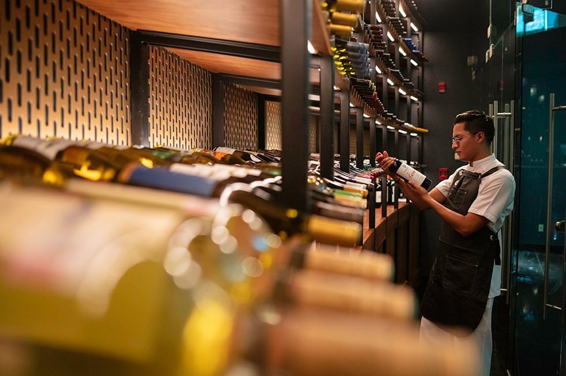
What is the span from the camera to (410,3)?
6113mm

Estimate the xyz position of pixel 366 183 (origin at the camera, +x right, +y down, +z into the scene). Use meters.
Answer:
(0.29, -0.02, 1.68)

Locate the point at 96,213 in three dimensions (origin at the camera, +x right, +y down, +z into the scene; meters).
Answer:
(-0.13, 0.02, 0.34)

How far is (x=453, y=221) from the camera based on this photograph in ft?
8.98

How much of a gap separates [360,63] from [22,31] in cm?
168

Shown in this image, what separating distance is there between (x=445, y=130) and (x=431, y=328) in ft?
14.1

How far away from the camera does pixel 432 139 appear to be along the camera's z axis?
6773 mm

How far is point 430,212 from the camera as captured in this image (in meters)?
6.61

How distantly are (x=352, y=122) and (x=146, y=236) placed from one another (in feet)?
15.9

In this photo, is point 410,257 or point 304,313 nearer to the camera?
point 304,313

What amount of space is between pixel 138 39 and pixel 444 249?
2206 millimetres

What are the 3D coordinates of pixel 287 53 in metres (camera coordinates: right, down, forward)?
(0.01, -0.21, 0.76)

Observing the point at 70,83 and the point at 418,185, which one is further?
the point at 418,185

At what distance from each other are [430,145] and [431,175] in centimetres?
43

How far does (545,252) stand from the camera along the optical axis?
3021 millimetres

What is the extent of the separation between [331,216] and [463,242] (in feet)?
7.21

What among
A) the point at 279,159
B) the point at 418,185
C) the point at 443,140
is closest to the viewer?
the point at 279,159

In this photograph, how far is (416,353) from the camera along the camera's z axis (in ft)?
0.96

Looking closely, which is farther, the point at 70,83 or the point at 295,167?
the point at 70,83

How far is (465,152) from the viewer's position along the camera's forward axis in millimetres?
2881

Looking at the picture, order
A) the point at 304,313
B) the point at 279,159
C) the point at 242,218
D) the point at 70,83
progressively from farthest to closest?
the point at 279,159
the point at 70,83
the point at 242,218
the point at 304,313

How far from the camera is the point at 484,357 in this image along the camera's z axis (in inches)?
111

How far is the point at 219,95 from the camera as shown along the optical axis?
223 cm
